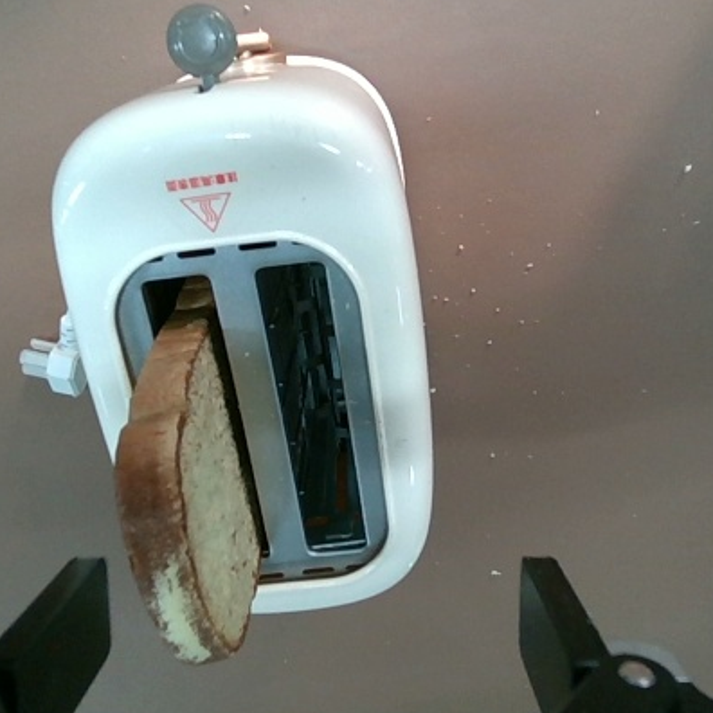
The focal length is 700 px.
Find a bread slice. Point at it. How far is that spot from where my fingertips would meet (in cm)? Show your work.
Where the fingertips would meet: pixel (316, 572), depth ≈ 16.4 cm
Bread slice: pixel (184, 506), depth ≈ 20.5 cm
Forward = object depth - fingertip depth = 20.5 - 16.4 = 4.1 cm
Right of the fingertips ≈ -4.2 cm
Down from the fingertips ≈ -0.4 cm
Total distance = √(forward² + right² + down²) = √(4.1² + (-4.2)² + (-0.4)²) = 5.9 cm
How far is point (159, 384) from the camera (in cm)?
22.8
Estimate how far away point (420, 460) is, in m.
0.275
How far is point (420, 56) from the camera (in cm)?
37.1
